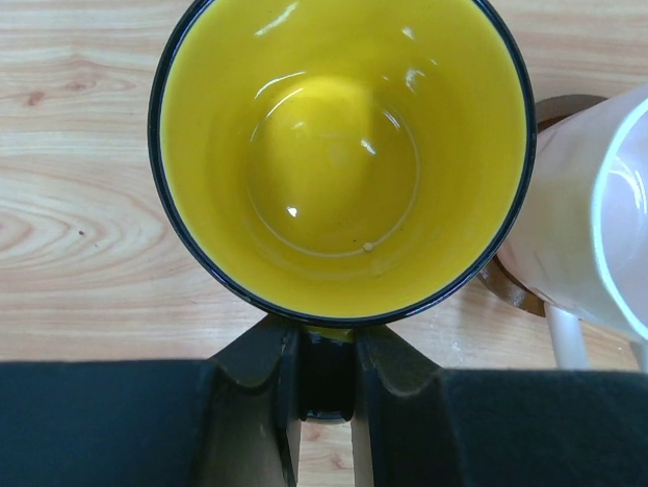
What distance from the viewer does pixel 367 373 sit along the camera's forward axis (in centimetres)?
7.3

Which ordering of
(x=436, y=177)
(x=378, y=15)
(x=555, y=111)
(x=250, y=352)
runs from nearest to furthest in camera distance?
(x=250, y=352)
(x=378, y=15)
(x=436, y=177)
(x=555, y=111)

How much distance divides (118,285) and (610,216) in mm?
246

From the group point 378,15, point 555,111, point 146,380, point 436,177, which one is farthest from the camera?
point 555,111

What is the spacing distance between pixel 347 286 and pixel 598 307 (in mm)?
77

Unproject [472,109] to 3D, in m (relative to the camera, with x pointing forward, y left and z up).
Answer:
(0.109, -0.040, 0.036)

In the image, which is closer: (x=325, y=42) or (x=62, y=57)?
(x=325, y=42)

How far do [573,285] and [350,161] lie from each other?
8.3 centimetres

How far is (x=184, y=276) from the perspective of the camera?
0.681 feet

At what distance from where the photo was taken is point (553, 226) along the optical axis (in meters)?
0.129

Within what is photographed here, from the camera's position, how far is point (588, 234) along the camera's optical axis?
11.2 centimetres

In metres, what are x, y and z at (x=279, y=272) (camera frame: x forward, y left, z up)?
(0.116, 0.013, -0.008)

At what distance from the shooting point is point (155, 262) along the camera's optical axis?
207 millimetres

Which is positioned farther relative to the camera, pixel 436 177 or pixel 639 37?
pixel 639 37

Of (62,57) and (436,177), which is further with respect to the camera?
(62,57)

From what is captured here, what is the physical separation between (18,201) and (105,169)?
0.048 metres

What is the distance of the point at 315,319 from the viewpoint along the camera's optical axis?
9.5 cm

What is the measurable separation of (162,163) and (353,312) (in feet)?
0.183

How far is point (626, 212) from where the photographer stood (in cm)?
19.0

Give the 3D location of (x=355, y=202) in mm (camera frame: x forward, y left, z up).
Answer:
(140, -11, 14)

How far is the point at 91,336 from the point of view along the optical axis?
0.210m

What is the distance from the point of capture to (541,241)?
0.455 ft

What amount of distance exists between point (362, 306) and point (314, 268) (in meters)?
0.031
